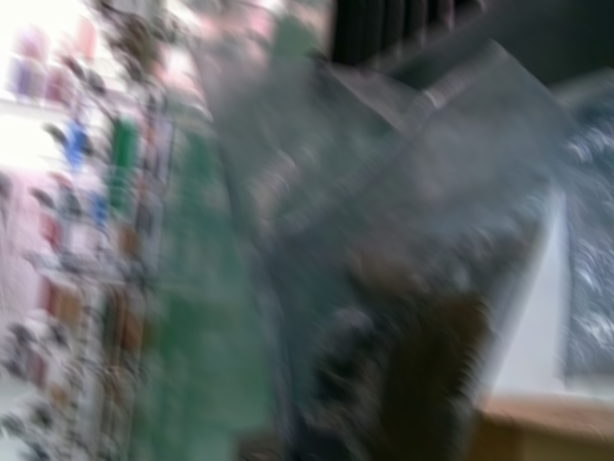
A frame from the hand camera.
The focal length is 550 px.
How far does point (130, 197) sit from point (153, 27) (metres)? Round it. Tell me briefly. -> About 2.1 meters, straight-line.
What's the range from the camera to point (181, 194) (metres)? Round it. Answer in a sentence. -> That's 5.3 meters.
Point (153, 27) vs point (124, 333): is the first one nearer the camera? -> yes
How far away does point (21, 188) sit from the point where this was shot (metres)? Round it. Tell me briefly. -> Roughly 5.9 meters from the viewpoint.
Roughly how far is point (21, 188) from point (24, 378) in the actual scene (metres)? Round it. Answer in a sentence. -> My estimate is 2.1 meters.
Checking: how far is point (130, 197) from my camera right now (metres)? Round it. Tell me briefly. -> Roughly 5.9 meters from the viewpoint.
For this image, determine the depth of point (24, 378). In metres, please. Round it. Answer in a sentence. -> I'd estimate 5.9 meters.
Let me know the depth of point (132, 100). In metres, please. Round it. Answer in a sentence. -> The camera is 5.9 meters from point (132, 100).
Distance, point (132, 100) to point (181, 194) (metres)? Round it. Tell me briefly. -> approx 1.4 meters
